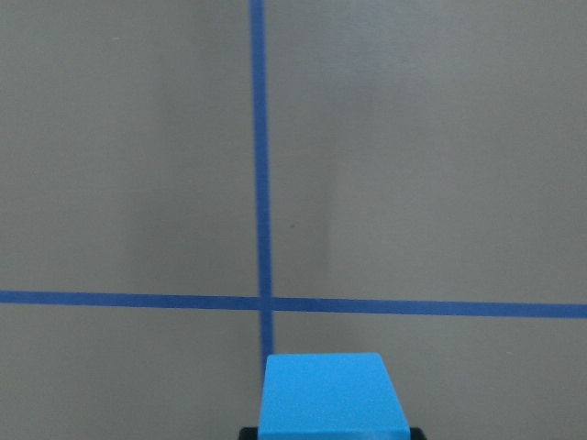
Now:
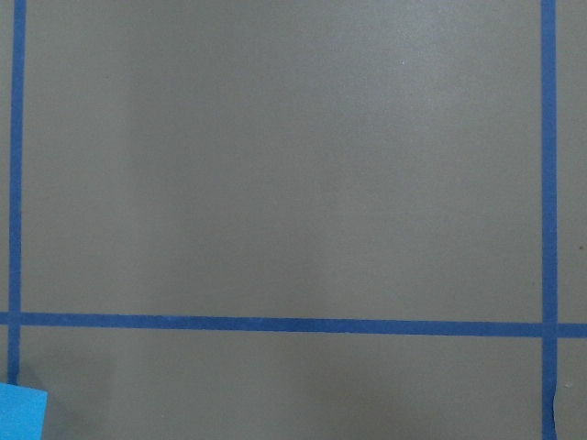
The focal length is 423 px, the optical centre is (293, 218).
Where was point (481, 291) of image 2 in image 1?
[201, 268]
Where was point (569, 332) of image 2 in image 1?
[282, 305]
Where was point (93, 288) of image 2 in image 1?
out of view
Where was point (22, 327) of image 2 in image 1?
out of view
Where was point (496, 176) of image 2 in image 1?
[212, 157]
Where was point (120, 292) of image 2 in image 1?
out of view
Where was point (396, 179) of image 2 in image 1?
[120, 162]
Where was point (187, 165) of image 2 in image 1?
out of view
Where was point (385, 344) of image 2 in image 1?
[119, 318]
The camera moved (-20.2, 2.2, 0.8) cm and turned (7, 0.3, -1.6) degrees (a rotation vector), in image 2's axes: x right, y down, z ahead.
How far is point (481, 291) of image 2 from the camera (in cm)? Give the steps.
In image 1: (201, 268)
Lens distortion: small
Corrected for the turn = (201, 268) rotated by (-7, -0.3, 1.6) degrees = (195, 319)
Shift in x = 195 - 481 = -286 px
Pixels from centre = 195 - 293 = -98 px
Depth = (focal length * move right - pixels from centre * move ahead) / shift = (423 * (-20.2) - (-98) * 0.8) / (-286) = (-8544.6 - (-78.4)) / (-286) = -8466.2 / (-286) = 29.6 cm
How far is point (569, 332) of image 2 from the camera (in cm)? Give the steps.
In image 1: (282, 305)
Lens distortion: small
Corrected for the turn = (282, 305) rotated by (-7, -0.3, 1.6) degrees = (276, 360)
Shift in x = 276 - 569 = -293 px
Pixels from centre = 276 - 293 = -17 px
Depth = (focal length * move right - pixels from centre * move ahead) / shift = (423 * (-20.2) - (-17) * 0.8) / (-293) = (-8544.6 - (-13.6)) / (-293) = -8531 / (-293) = 29.1 cm
